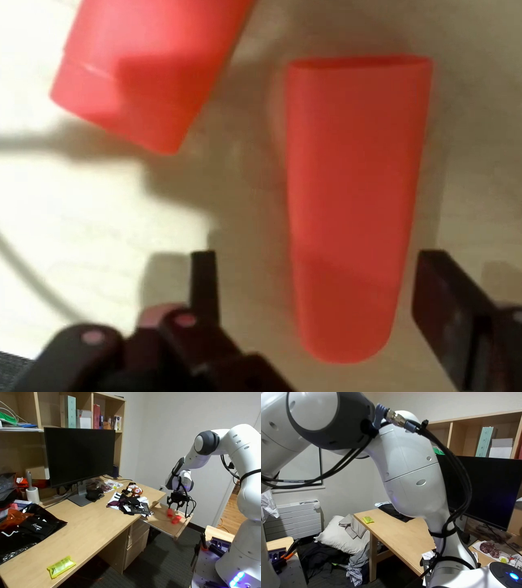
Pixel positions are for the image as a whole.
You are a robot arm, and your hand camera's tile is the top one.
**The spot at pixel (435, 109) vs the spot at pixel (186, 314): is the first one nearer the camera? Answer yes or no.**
no

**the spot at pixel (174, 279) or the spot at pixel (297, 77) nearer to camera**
the spot at pixel (297, 77)

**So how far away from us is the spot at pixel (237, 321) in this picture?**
It's about 8.8 inches away.

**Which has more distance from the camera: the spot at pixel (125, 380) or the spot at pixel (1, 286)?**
It's the spot at pixel (1, 286).

